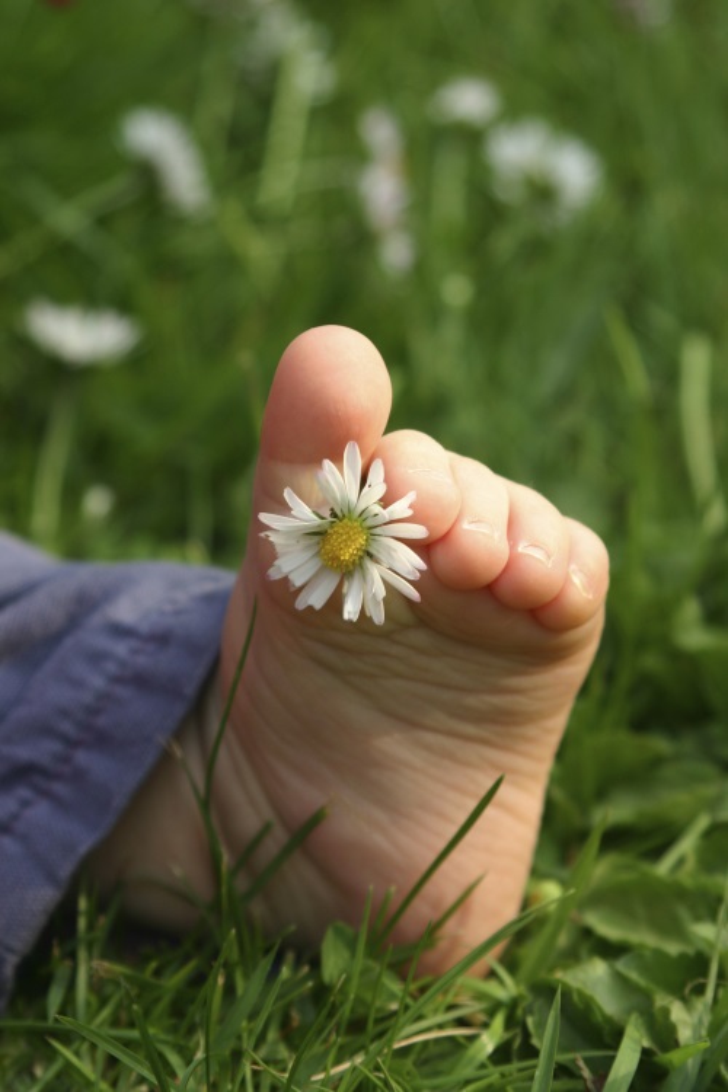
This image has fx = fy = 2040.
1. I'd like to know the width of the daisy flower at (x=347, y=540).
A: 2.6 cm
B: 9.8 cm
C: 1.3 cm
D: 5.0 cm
A
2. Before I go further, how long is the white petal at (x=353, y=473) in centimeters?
1.1 cm
